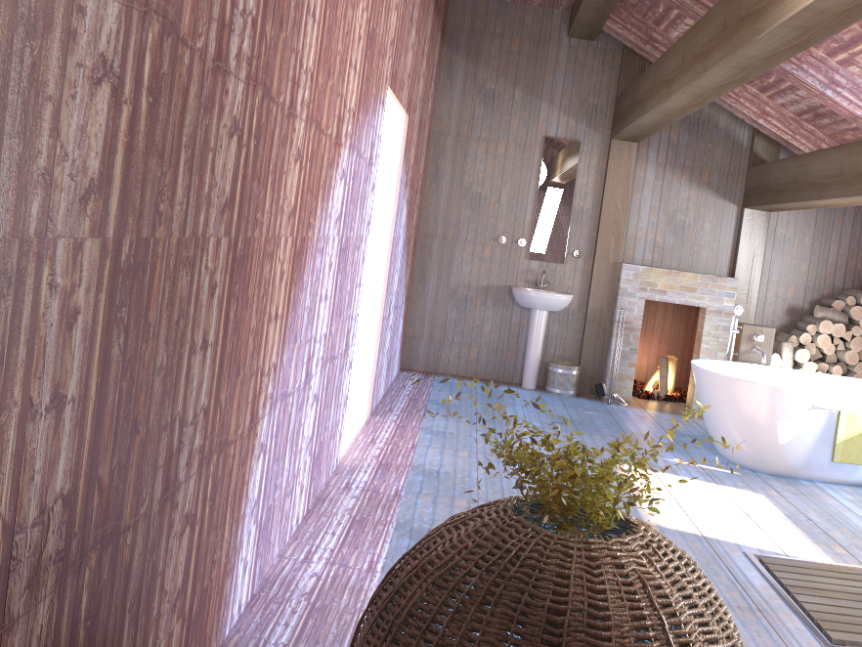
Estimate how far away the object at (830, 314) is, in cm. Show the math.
Endpoints: (813, 309), (848, 319)
Real size: about 34.2 cm
Apparent size = sqrt((848 - 813)^2 + (319 - 309)^2) = 36 px
Focal length: about 870 px
Depth = focal length * real size / apparent size = 870 * 34.2 / 36 = 826.5 cm
